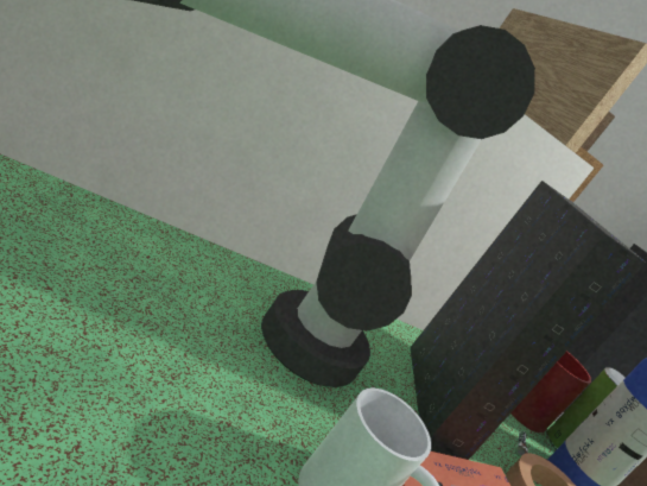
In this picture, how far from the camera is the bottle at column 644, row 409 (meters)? 0.568m
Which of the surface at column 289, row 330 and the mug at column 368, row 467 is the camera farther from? the surface at column 289, row 330
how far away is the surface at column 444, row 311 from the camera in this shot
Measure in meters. 0.678m
